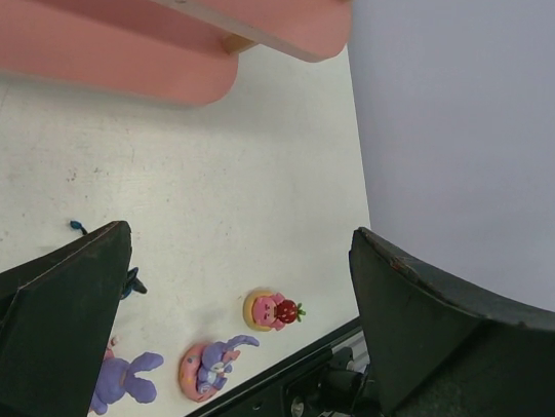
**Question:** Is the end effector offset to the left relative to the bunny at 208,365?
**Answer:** no

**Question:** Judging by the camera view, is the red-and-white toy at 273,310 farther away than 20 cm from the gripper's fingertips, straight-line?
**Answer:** yes

